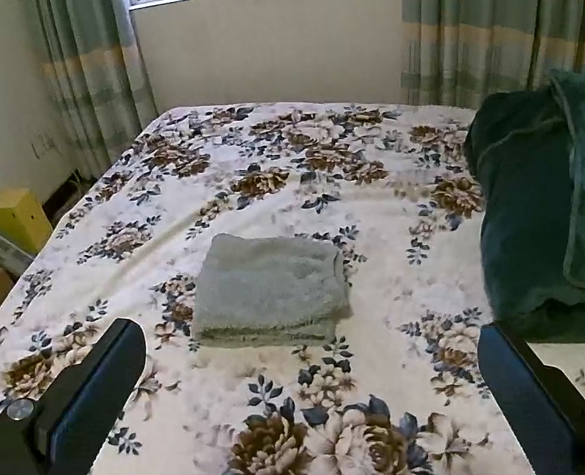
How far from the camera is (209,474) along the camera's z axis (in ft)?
1.908

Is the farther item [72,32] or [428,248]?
[72,32]

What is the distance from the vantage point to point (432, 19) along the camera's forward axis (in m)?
1.344

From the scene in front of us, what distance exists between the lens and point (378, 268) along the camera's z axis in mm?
901

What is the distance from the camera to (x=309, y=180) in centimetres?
116.7

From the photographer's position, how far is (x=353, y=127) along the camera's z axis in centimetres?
137.7

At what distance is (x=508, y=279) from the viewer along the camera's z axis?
0.678 m

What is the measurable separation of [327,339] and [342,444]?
0.221 m

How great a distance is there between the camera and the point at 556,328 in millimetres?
656

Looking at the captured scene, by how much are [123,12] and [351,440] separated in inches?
74.92

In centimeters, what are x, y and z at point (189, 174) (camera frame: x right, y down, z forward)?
(-33.5, -20.1, 126.3)

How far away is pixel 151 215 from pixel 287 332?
1.960 ft

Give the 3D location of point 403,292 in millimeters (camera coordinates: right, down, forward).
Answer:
(239, 121, 844)

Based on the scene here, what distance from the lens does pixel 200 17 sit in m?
1.615

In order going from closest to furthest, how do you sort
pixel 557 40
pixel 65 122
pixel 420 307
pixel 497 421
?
pixel 497 421 < pixel 420 307 < pixel 557 40 < pixel 65 122

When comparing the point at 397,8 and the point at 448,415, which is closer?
the point at 448,415

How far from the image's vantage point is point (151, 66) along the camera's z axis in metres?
1.826

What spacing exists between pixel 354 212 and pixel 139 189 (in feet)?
2.263

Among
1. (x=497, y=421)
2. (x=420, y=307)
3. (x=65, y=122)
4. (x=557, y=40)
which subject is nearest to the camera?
(x=497, y=421)

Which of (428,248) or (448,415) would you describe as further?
(428,248)

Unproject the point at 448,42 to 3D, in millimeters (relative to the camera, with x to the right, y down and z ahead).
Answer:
(622, -770, 1383)

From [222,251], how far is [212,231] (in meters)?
0.163

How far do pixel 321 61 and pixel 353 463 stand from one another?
61.68 inches
